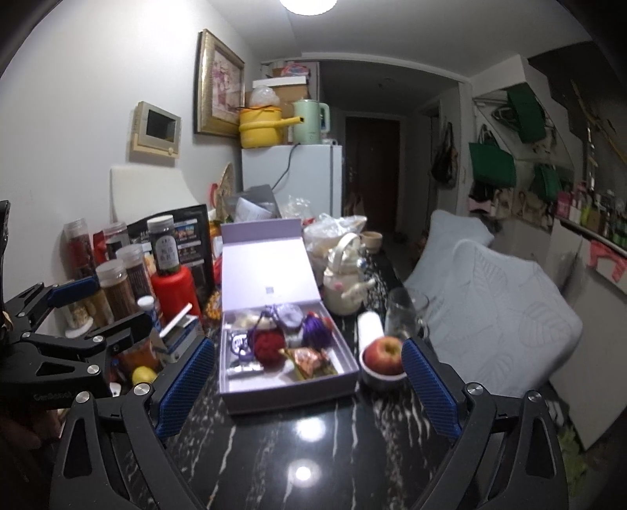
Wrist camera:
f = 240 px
pixel (276,309) camera distance - 46.4 cm
depth reading for pixel (379,178) - 365.3 cm
Distance (pixel (276,309), pixel (455,316)) - 45.1 cm
